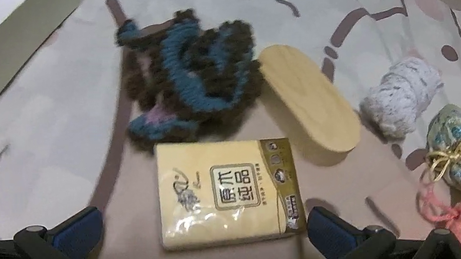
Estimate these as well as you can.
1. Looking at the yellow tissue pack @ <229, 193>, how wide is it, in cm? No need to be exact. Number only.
7
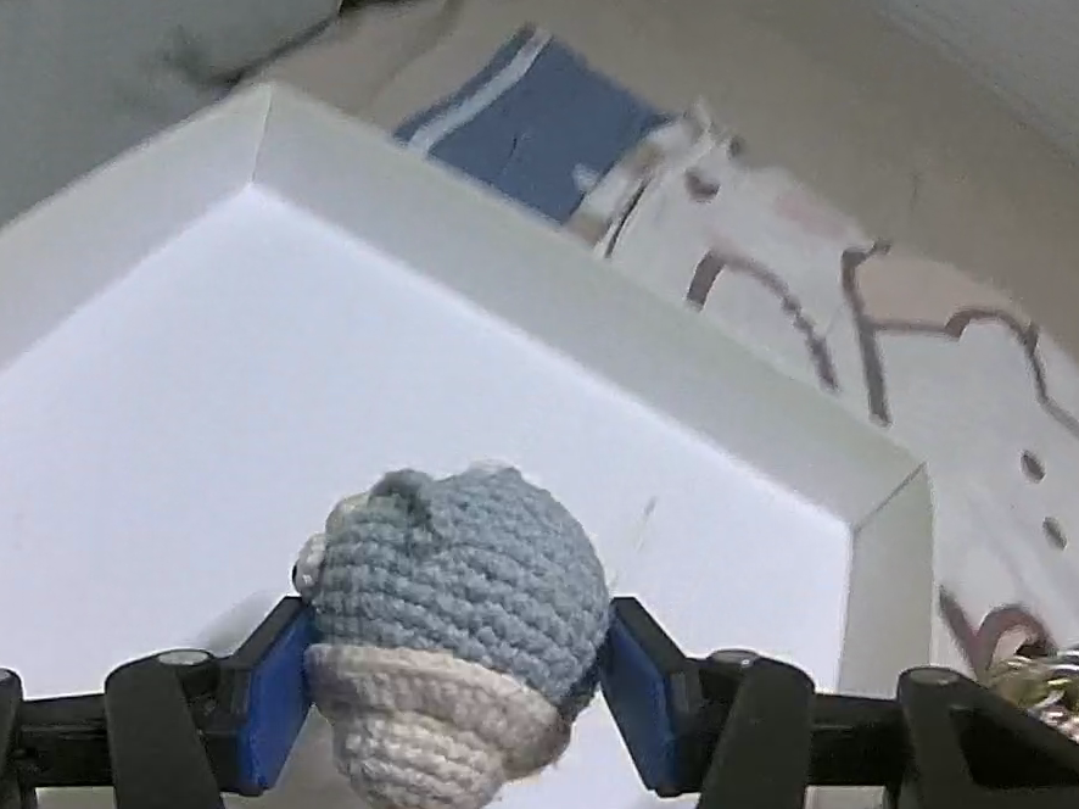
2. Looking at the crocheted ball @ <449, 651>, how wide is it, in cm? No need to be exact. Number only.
5
